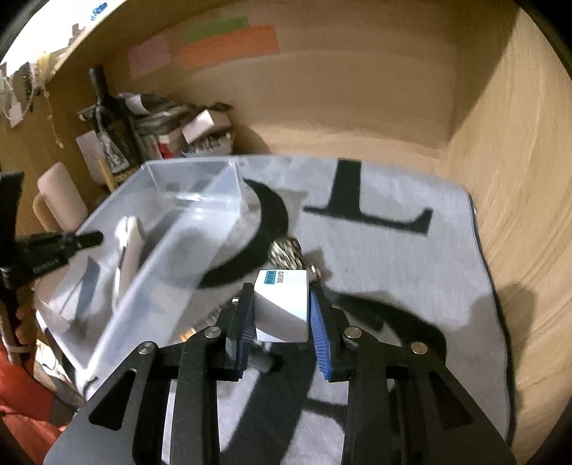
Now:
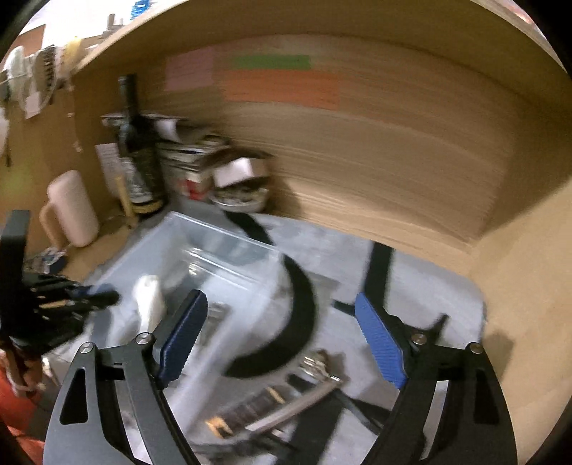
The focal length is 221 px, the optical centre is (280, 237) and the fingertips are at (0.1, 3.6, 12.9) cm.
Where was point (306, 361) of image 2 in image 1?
[274, 251]
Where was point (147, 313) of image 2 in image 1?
[127, 243]
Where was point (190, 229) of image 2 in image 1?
[161, 173]
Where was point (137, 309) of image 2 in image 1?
[119, 246]
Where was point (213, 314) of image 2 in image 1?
[187, 237]
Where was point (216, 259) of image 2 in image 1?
[188, 195]
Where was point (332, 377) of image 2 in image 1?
[309, 269]
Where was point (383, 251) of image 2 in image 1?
[350, 165]
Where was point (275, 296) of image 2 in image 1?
[246, 212]
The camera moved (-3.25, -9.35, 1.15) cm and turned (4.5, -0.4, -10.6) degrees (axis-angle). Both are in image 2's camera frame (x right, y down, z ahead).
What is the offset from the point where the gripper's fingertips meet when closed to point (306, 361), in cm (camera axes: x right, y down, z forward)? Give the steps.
Match in image 1: (274, 251)
Lens distortion: too large to triangulate
Estimated depth ≈ 21.2 cm
Right of the camera ≈ 2.9 cm
Down from the camera ≈ 13.4 cm
From the fingertips = (right, down, depth) - fingertips = (2.9, 13.4, 21.2) - (0.1, 3.6, 12.9) = (2.8, 9.8, 8.3) cm
Is that point where the fingertips would close? no
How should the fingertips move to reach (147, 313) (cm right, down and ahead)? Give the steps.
Match in image 1: (127, 243)
Lens distortion: too large to triangulate
Estimated depth ≈ 20.4 cm
Right of the camera ≈ -14.8 cm
Down from the camera ≈ 8.4 cm
From the fingertips = (right, down, depth) - fingertips = (-14.8, 8.4, 20.4) - (0.1, 3.6, 12.9) = (-14.9, 4.8, 7.5) cm
Is that point where the fingertips would close? no
